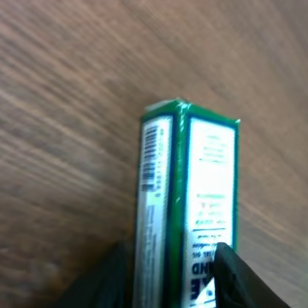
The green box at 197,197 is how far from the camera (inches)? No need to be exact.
4 in.
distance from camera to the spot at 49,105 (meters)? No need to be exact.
0.09 m.
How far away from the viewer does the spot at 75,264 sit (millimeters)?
95 mm.
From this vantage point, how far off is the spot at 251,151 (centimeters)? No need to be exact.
16 cm.
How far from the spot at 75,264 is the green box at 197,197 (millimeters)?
47 mm.
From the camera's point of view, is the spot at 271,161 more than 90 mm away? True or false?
True.
